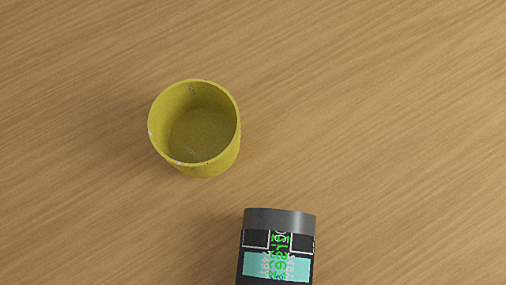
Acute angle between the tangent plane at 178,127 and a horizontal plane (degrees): 1
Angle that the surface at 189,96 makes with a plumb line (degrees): 2
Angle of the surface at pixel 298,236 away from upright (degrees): 62
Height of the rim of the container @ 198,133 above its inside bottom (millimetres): 51
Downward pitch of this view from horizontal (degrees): 74
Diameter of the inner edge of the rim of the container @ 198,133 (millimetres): 64
